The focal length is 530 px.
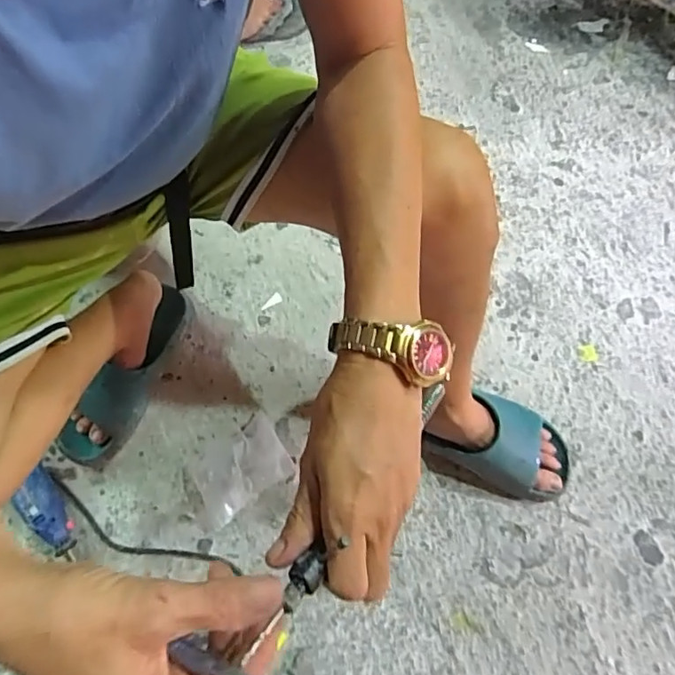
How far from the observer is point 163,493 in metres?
0.735

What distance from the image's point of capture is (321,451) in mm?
305

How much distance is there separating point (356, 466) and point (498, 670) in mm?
575

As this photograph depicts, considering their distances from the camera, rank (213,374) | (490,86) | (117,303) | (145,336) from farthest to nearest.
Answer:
(490,86) > (213,374) > (145,336) > (117,303)

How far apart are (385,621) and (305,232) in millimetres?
554

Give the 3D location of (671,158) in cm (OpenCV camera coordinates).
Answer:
(58.3, -32.1, 95.4)

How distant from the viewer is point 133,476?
73.5cm

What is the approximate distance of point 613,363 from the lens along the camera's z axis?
848 millimetres

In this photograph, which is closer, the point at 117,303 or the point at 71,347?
the point at 71,347

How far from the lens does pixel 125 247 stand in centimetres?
52.3

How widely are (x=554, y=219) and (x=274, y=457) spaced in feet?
1.967

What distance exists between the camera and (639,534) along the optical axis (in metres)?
0.787

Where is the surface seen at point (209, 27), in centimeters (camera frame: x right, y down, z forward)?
(-7.9, -19.1, 30.2)

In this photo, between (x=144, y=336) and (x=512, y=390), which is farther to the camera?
(x=512, y=390)

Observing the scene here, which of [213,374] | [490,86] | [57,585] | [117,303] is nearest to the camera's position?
[57,585]

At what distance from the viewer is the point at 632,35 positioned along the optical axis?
3.326 feet

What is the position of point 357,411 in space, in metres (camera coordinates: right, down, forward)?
(0.009, 0.040, 0.308)

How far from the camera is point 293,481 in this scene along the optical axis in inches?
29.85

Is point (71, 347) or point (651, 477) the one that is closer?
point (71, 347)

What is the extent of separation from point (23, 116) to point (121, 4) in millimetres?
76

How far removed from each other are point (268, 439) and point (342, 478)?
461 millimetres

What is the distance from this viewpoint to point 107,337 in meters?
0.600

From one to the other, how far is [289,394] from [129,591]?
1.778 feet
